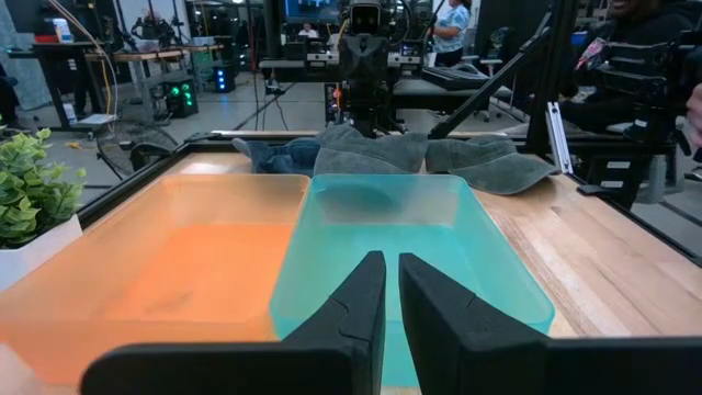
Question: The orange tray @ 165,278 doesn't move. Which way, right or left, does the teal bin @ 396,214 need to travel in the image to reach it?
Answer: left

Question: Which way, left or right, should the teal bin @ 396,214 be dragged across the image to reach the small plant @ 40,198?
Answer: left

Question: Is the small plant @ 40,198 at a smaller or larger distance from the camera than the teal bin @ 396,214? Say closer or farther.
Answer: closer

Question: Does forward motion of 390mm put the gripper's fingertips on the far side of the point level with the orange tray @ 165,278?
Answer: yes

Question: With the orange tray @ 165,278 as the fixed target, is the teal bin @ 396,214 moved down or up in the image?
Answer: down

